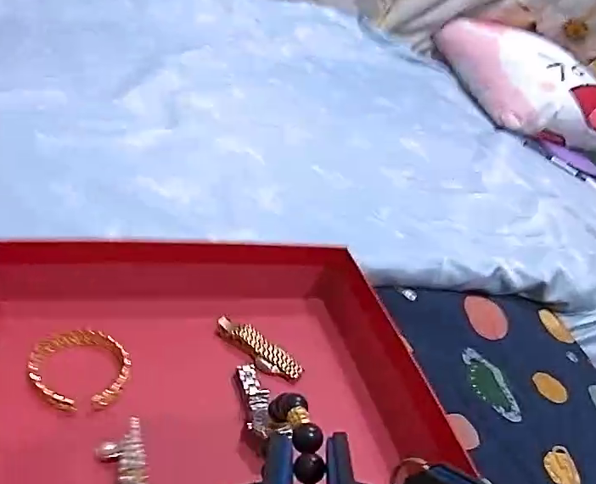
Query: Which of the spot at pixel (x=413, y=86) and the spot at pixel (x=231, y=125) is at the greater distance from the camera?
Result: The spot at pixel (x=413, y=86).
Query: Tell me the distance from the viewpoint to the spot at pixel (x=9, y=277). [cm] No need to be exact.
Result: About 29 cm.
Query: Compare the spot at pixel (x=305, y=140) with the spot at pixel (x=80, y=135): which one is closer to the camera?
Result: The spot at pixel (x=80, y=135).
Query: Along the optical axis, what's the offset from the spot at pixel (x=113, y=25) to the spot at pixel (x=482, y=75) (cm)? No need to be exact.
Result: About 23 cm.
Query: How far is the spot at pixel (x=305, y=140) away from the spot at pixel (x=9, y=277) (cm)? No need to be exact.
Result: About 35 cm.
